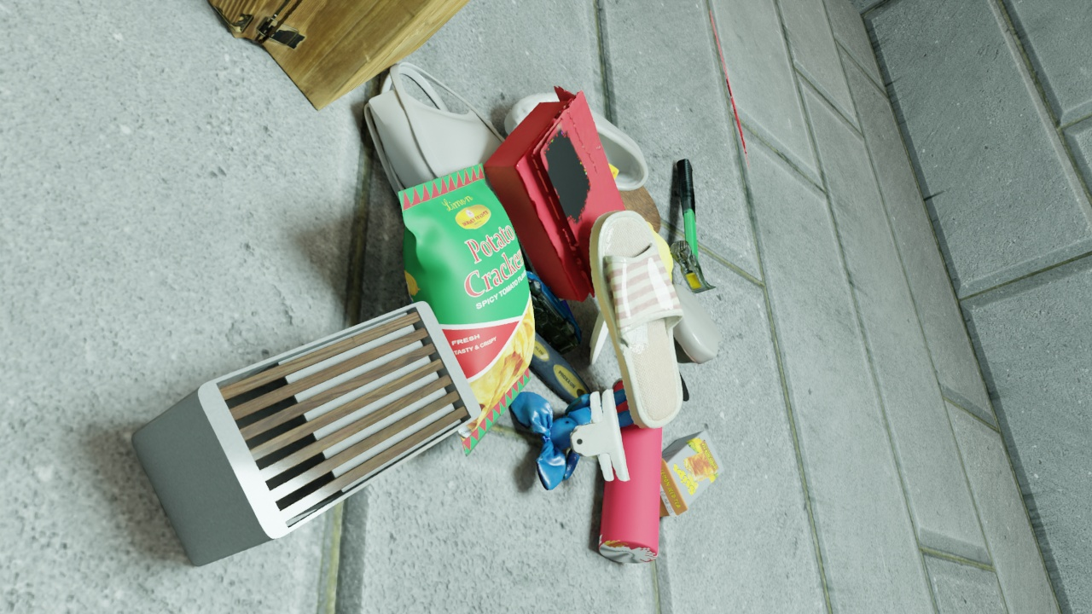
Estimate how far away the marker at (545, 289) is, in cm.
100.0
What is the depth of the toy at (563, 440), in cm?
90.3
